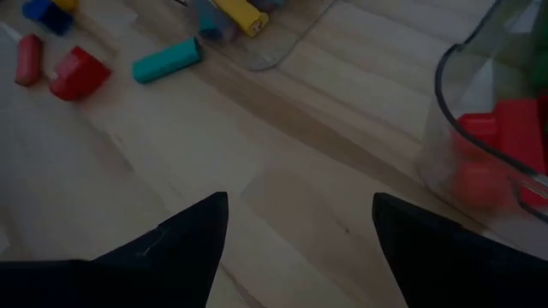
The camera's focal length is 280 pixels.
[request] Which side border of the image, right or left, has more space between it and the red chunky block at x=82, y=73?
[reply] right
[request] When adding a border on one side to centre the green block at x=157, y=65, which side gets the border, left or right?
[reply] left
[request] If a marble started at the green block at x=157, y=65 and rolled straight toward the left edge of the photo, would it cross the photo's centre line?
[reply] no
